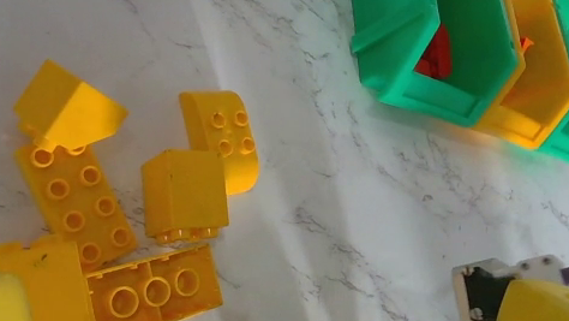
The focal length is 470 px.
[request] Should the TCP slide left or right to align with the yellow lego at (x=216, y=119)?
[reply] left
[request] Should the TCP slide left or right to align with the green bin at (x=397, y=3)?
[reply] right
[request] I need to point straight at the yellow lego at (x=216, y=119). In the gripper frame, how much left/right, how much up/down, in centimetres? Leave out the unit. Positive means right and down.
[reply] (-2.8, 4.1)
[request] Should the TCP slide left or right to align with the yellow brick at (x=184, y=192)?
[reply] left
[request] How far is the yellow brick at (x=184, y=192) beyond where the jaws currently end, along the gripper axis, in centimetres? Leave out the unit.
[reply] 11.8
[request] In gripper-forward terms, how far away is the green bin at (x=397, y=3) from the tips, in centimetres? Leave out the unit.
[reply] 30.4
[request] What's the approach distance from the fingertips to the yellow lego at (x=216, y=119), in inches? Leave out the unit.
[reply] 6.7
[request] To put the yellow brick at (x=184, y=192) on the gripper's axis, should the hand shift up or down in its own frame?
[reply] down
